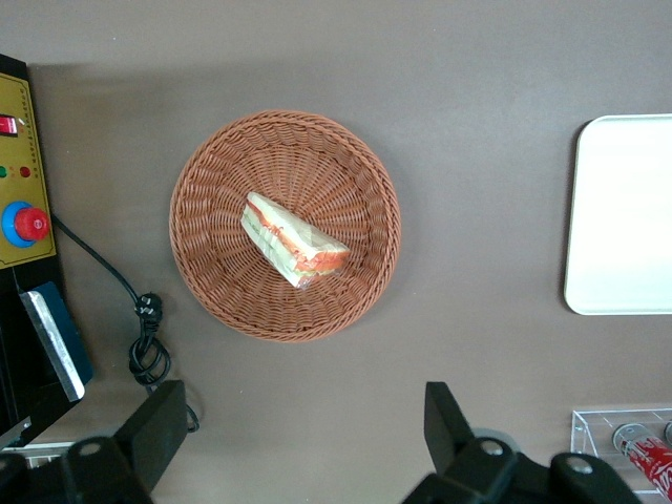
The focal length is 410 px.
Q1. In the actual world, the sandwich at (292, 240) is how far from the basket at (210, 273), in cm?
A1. roughly 15.7 cm

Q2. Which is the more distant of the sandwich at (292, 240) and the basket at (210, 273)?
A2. That's the basket.

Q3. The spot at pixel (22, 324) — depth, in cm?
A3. The camera is 49.9 cm from the spot at pixel (22, 324).

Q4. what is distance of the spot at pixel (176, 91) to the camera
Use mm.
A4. I'd estimate 534 mm.

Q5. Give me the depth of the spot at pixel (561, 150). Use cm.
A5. 52.9 cm, roughly.

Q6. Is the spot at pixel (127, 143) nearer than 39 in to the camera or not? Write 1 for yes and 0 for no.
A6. 1

